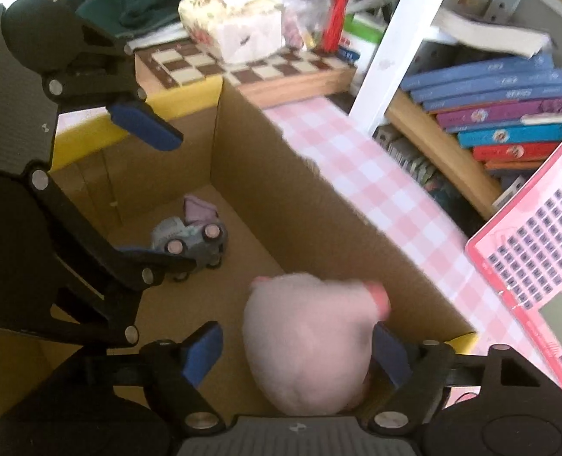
Find the depth of the yellow cardboard box at (91, 136). Give it in mm. Roughly is fine.
Answer: The camera's distance to the yellow cardboard box at (91, 136) comes out to 174 millimetres.
Give the pixel coordinates of the chessboard.
Answer: (238, 71)
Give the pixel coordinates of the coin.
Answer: The camera can't see the coin from here.
Locate the pink checked cloth and estimate the distance from the camera (mm).
Answer: (371, 170), 375 millimetres
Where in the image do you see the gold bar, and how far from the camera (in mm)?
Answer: I can't answer that: there isn't a gold bar in the photo.
Length of the straight line joining the surface at (313, 126) and the surface at (519, 260)? Give it in mm. Roughly is fine.
Answer: The segment joining the surface at (313, 126) and the surface at (519, 260) has a length of 302 millimetres.
